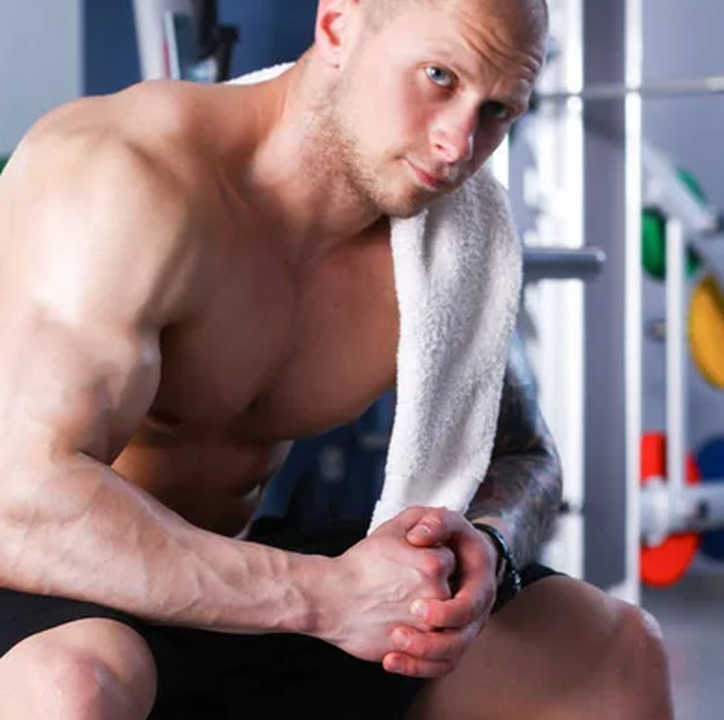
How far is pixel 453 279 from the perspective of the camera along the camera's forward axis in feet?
4.84

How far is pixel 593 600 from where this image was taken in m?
1.45

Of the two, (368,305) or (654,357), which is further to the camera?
(654,357)

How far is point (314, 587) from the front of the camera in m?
1.26

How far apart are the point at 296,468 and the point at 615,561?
92cm

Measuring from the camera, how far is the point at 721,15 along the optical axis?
16.8ft

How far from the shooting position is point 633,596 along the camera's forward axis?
4.14m

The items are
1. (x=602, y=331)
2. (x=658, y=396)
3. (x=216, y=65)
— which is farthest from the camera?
(x=658, y=396)

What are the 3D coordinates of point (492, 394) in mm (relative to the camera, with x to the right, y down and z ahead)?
(108, 28, 1496)

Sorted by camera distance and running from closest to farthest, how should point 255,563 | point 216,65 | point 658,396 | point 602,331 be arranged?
point 255,563 → point 216,65 → point 602,331 → point 658,396

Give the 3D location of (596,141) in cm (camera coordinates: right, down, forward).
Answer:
(54, -51, 422)

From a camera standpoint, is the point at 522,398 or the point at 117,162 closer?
the point at 117,162

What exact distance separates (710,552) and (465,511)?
3524 mm

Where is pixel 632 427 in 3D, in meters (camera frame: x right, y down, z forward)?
(0.62, 0.16, 4.17)

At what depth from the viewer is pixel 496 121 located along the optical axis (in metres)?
1.37

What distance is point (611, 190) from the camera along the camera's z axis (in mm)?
4177

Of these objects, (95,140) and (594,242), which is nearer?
(95,140)

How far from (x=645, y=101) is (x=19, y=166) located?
4046mm

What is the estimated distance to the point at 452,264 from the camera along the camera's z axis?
1480 mm

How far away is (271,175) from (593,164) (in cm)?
284

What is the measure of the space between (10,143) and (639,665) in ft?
13.9

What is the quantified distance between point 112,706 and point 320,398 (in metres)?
0.41

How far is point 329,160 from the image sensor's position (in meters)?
1.42
